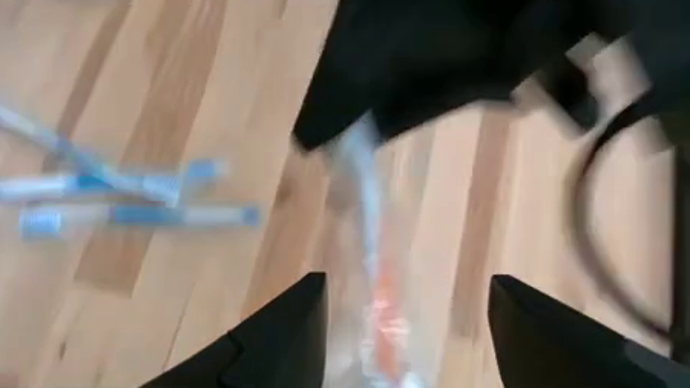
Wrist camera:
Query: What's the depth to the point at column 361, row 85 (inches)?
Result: 6.4 inches
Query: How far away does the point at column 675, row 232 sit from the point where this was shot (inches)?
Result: 19.8 inches
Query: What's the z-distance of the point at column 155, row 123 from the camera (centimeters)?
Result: 44.3 centimeters
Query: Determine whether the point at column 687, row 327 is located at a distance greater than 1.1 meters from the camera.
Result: Nope
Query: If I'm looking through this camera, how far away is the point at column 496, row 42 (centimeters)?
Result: 15.7 centimeters
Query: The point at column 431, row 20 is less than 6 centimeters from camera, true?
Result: Nope
